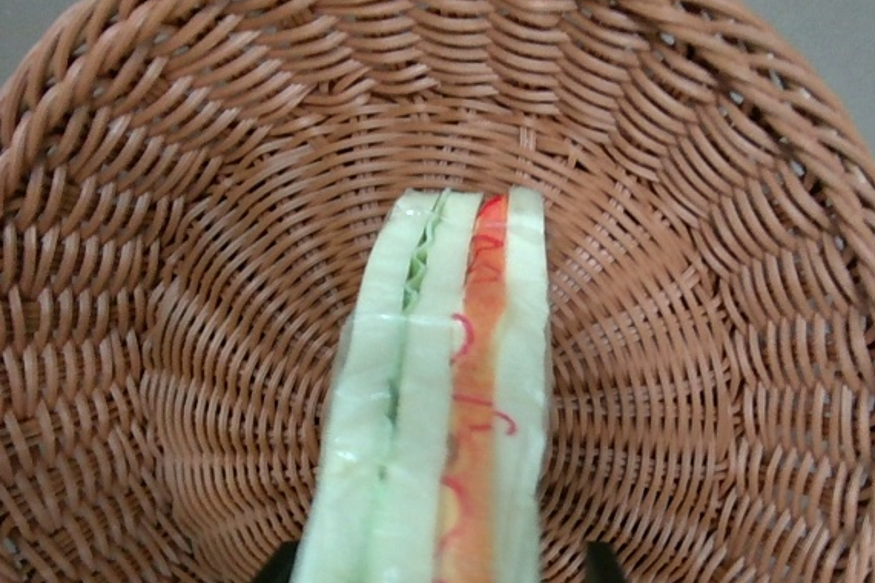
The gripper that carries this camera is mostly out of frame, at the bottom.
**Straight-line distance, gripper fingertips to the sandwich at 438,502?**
Distance is 5.1 cm.

